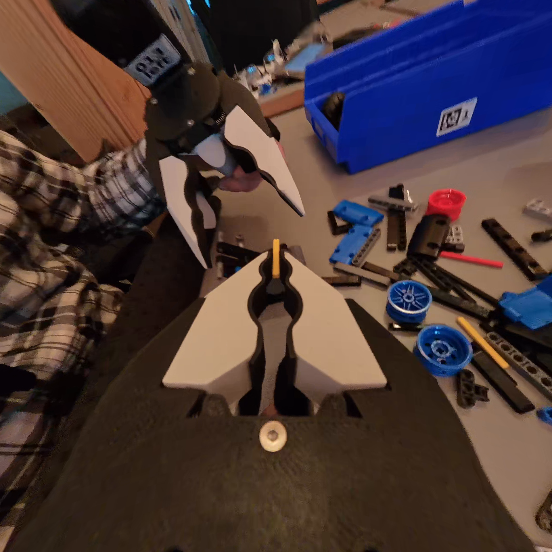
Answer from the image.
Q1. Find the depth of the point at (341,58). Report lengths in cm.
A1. Depth: 38 cm.

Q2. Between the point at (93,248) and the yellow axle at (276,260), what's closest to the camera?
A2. The yellow axle at (276,260) is nearer the lens.

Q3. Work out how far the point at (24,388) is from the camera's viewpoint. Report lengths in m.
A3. I'd say 0.19 m.

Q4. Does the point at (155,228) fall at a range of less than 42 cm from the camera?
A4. no

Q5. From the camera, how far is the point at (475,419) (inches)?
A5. Looks like 6 in.

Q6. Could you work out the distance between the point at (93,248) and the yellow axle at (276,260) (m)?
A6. Somewhere around 0.61 m.

